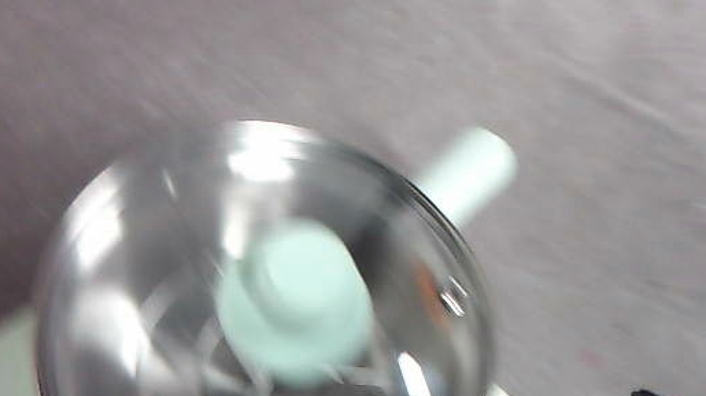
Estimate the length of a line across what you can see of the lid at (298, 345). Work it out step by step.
True span ≈ 15.2 cm
Endpoints: (39, 345), (491, 345)
Span in pixels = 491 - 39 = 452 px
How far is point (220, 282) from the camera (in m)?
0.22
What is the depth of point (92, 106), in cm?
39.4
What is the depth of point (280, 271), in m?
0.18
